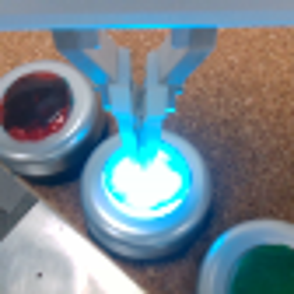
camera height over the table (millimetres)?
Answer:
206
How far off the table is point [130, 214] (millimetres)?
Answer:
40
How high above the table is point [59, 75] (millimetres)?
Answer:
40
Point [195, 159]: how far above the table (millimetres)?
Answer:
36
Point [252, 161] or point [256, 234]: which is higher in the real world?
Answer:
point [256, 234]
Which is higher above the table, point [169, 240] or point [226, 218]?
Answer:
point [169, 240]
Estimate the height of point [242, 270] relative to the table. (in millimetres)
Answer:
37
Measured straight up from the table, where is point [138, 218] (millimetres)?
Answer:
40
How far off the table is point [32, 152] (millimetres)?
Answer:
36
